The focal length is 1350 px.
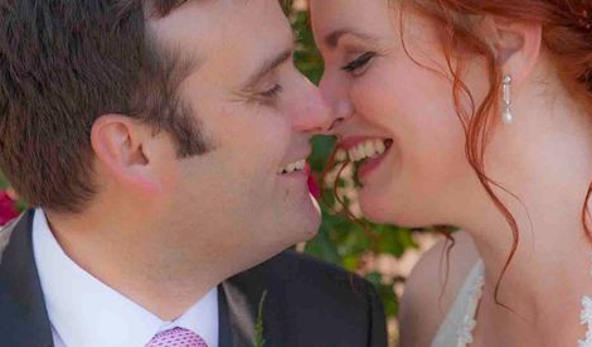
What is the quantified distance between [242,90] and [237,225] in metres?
0.23

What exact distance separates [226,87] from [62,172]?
0.32 meters

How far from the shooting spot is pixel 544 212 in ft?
8.12

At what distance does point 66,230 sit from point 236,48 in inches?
17.7

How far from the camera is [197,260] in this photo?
93.5 inches

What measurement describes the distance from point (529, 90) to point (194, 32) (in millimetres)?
613

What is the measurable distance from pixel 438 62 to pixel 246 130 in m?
0.36

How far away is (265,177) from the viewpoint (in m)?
2.36

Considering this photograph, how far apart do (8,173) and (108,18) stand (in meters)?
0.40

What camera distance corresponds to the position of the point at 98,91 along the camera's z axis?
7.63 feet

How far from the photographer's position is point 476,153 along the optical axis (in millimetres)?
2391

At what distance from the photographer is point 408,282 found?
302 cm

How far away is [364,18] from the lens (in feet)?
7.89

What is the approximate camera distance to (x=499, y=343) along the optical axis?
8.81 ft

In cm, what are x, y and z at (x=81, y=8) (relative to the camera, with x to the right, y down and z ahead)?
(-36, -28, 230)

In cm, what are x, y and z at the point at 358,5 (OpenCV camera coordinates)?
(11, -30, 242)

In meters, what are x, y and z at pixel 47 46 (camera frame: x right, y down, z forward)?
(-0.42, -0.22, 2.32)

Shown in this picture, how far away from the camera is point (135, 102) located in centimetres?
232
